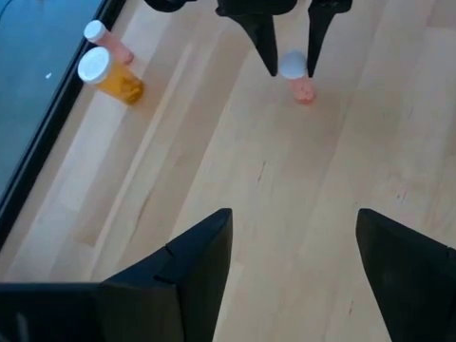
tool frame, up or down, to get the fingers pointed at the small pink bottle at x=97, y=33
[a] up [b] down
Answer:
a
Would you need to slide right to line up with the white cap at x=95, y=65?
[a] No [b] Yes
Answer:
a
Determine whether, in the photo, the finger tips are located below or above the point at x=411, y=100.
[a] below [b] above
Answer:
a
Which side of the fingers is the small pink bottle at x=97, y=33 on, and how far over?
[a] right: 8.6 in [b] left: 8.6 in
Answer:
b
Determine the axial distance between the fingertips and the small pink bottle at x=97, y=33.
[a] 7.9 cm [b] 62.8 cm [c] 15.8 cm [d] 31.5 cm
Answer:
d
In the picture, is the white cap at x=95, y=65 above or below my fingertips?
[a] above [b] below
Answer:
a
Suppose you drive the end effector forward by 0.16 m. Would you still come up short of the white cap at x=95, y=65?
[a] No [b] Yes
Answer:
b
